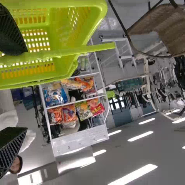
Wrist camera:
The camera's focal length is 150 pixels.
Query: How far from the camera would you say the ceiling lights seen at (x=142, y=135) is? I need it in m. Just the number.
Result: 6.388
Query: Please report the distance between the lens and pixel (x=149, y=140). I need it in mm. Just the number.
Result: 5635
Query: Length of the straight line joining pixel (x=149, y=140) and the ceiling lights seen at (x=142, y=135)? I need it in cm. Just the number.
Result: 75.4
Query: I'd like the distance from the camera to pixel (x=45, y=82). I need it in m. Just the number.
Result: 0.498
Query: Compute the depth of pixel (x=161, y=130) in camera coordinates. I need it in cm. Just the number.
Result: 648.6
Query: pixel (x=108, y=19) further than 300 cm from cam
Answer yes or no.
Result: No.
